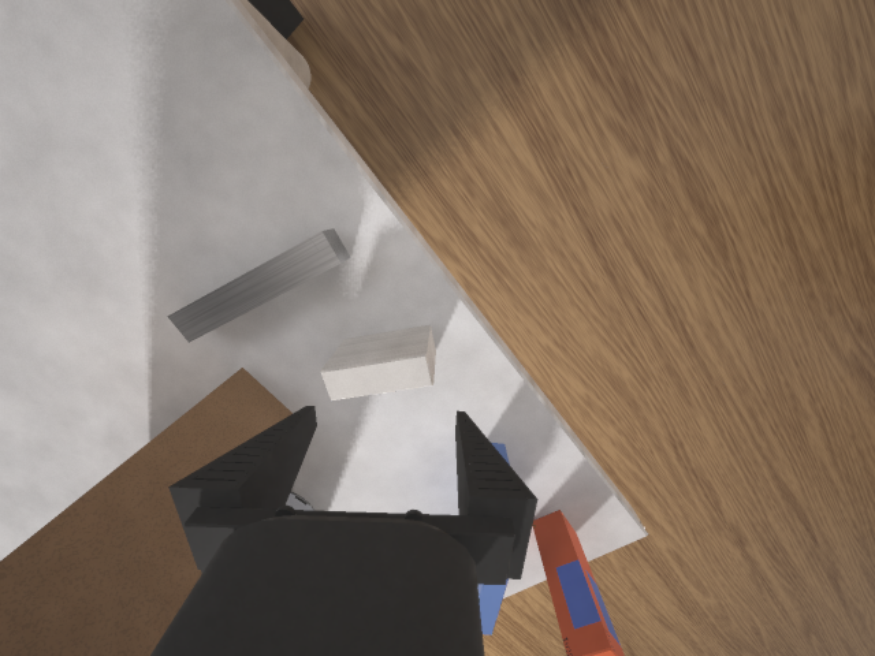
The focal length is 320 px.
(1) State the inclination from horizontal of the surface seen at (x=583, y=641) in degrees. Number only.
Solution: 90
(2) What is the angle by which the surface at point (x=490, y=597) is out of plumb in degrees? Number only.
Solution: 90
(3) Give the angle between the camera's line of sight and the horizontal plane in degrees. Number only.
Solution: 69
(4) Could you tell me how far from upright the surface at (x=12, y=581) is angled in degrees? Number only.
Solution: 0
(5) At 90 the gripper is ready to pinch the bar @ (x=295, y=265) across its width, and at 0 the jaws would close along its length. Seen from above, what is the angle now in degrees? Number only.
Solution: 29
